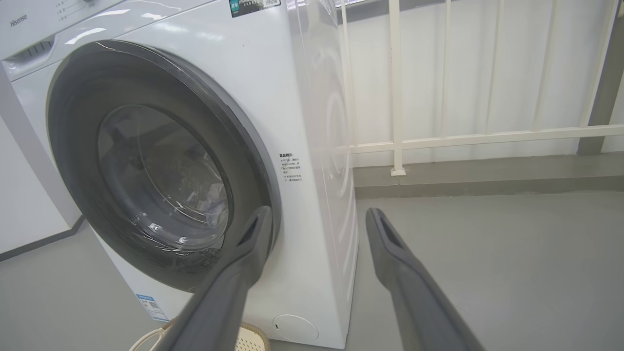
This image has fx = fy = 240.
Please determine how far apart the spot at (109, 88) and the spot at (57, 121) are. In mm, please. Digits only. 149
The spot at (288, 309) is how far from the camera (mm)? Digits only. 502
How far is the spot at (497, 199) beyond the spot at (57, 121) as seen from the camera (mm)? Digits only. 571
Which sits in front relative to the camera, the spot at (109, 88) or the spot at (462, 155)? spot at (109, 88)
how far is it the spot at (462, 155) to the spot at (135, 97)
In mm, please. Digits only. 1300
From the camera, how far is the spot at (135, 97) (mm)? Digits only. 374
